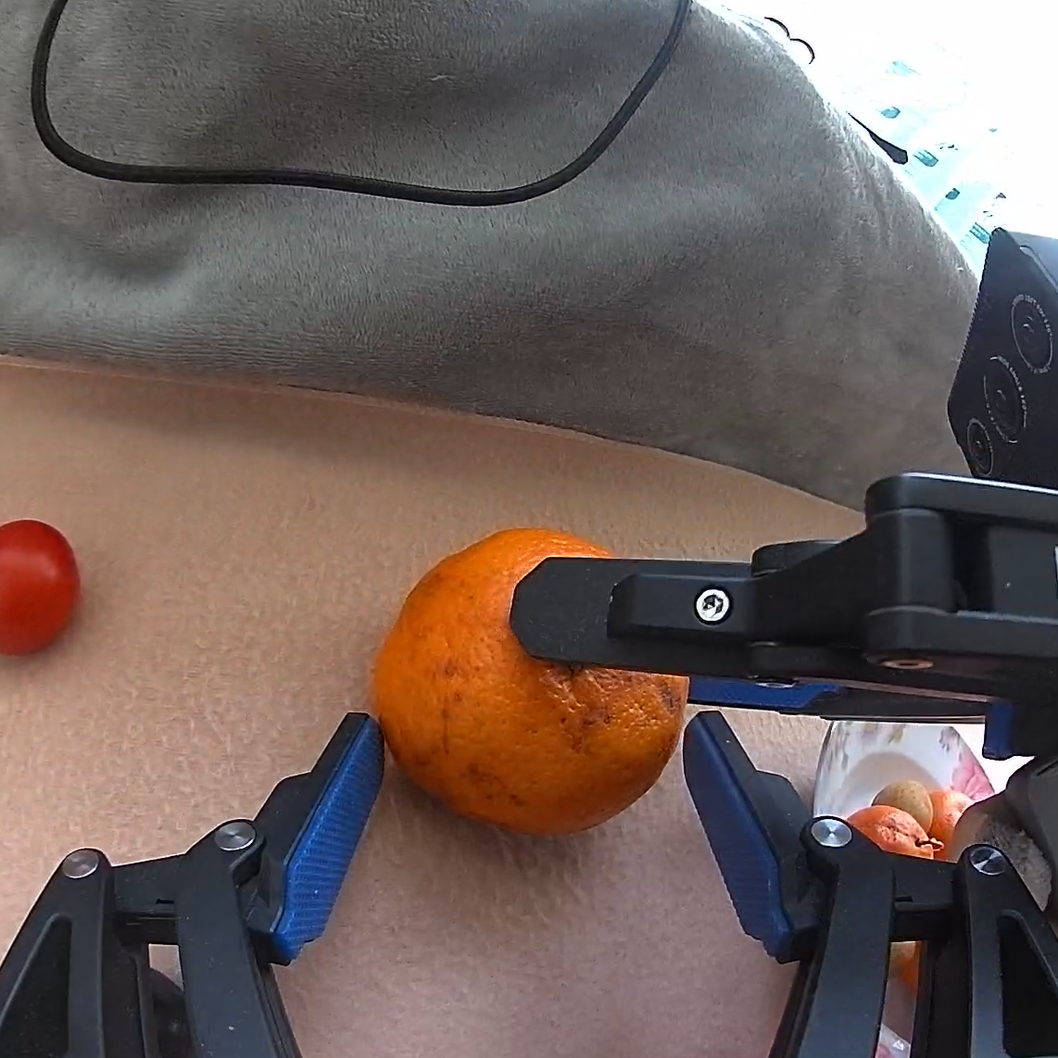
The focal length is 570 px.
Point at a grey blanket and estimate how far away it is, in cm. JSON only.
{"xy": [740, 289], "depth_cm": 17.2}
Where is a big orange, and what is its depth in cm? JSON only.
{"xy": [519, 741], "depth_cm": 10.3}
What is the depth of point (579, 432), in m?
0.22
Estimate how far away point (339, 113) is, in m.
0.11
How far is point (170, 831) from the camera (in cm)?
9.5
